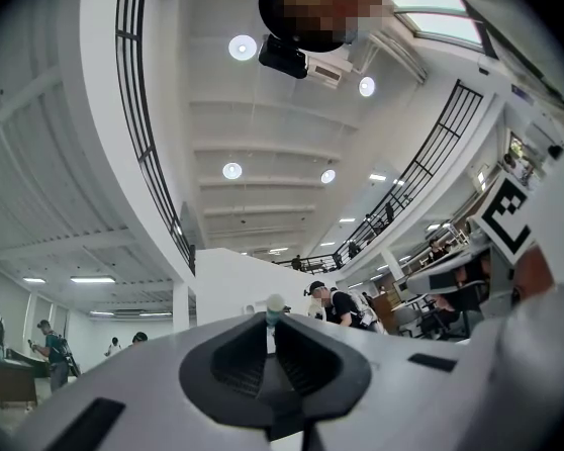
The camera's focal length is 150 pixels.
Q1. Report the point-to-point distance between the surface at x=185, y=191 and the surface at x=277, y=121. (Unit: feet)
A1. Estimated: 12.0 feet.

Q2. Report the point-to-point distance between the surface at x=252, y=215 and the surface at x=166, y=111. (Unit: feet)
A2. Estimated: 18.5 feet.

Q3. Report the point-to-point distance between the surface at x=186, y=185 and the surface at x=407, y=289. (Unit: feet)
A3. Estimated: 19.3 feet.

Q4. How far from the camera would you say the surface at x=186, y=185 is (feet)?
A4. The depth is 12.6 feet.

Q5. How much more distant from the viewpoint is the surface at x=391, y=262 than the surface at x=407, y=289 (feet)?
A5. My estimate is 6.9 feet.

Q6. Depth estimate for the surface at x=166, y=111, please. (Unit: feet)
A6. It's 7.7 feet away.

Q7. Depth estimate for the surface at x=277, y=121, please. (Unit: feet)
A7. Estimated at 15.0 feet.

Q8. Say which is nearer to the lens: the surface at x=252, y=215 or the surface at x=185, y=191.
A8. The closer one is the surface at x=185, y=191.

